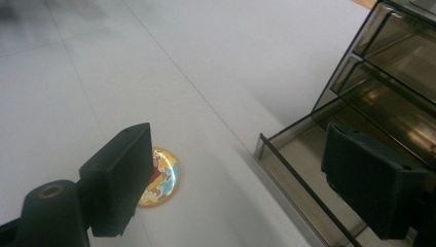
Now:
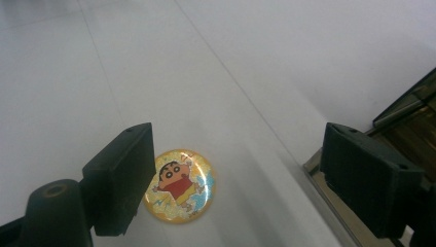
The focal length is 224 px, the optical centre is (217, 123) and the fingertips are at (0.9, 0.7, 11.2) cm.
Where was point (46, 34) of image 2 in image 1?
[30, 62]
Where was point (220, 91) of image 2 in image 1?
[185, 99]
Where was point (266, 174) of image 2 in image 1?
[224, 162]
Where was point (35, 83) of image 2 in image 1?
[21, 103]
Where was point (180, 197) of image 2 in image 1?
[150, 184]
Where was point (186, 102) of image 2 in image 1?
[156, 110]
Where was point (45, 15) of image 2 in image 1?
[29, 46]
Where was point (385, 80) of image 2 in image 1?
[321, 83]
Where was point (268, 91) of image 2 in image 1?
[225, 96]
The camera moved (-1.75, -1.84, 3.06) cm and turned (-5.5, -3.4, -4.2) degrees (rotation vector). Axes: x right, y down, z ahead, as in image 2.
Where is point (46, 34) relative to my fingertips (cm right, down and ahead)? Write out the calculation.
Match in image 1: (30, 62)
Lens distortion: small
Corrected for the turn = (30, 62) rotated by (5.5, 3.4, 4.2) degrees = (51, 29)
Disparity in x = 51 - 46 = 5 px, too small to triangulate
Estimated depth: about 20.5 cm
Right of the camera: about -15.8 cm
Down from the camera: about -8.2 cm
From the fingertips = (right, down, depth) - fingertips = (-15.8, -8.2, 20.5) - (0.9, 0.7, 11.2) = (-16.7, -8.9, 9.3) cm
Between the fingers? no
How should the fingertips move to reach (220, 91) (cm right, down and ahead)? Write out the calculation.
Match in image 1: (185, 99)
Lens distortion: small
Corrected for the turn = (185, 99) rotated by (5.5, 3.4, 4.2) degrees = (201, 75)
Disparity in x = 201 - 220 = -19 px
Pixels from centre = 201 - 217 = -16 px
Depth = (focal length * move right - pixels from centre * move ahead) / disparity = (224 * (-1.75) - (-16) * 3.06) / (-19) = (-392 - (-48.96)) / (-19) = -343.04 / (-19) = 18.1 cm
Right of the camera = (x - centre x) * depth / focal length = (220 - 217) * 18.1 / 224 = 0.2 cm
Down from the camera = (y - centre y) * depth / focal length = (91 - 123) * 18.1 / 224 = -2.6 cm
From the fingertips = (right, down, depth) - fingertips = (0.2, -2.6, 18.1) - (0.9, 0.7, 11.2) = (-0.7, -3.3, 6.9) cm
Between the fingers? no
